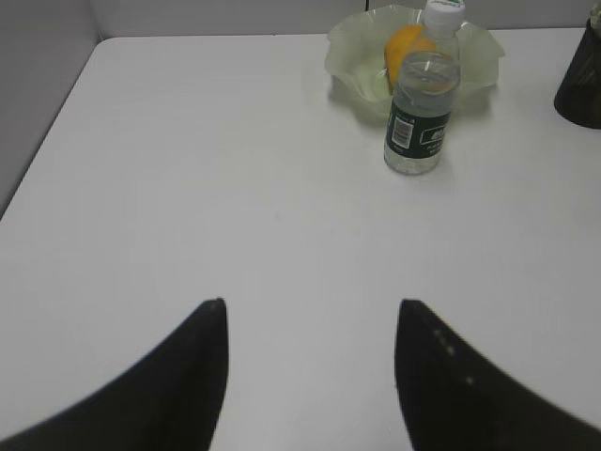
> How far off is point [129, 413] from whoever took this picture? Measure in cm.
7.0 centimeters
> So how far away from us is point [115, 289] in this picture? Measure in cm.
39.6 centimeters
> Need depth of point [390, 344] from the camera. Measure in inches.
14.2 inches
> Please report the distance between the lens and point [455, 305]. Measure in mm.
381 millimeters
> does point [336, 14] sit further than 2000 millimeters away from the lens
no
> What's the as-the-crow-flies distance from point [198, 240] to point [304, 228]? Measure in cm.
10.0 centimeters
